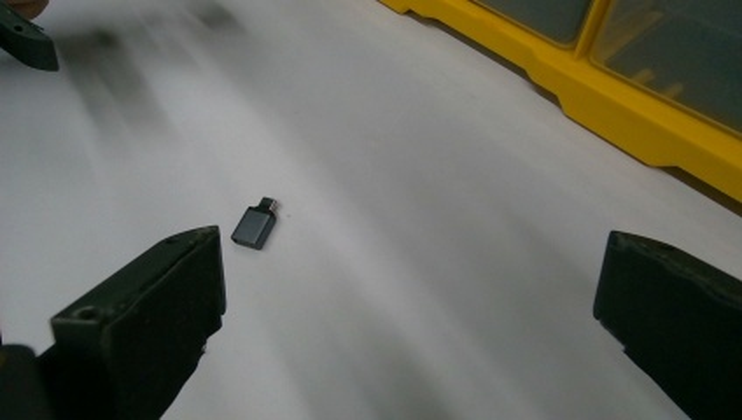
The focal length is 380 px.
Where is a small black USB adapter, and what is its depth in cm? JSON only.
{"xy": [254, 230], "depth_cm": 17.9}
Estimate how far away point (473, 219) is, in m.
0.179
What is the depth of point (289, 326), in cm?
15.8
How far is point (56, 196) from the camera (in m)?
0.210
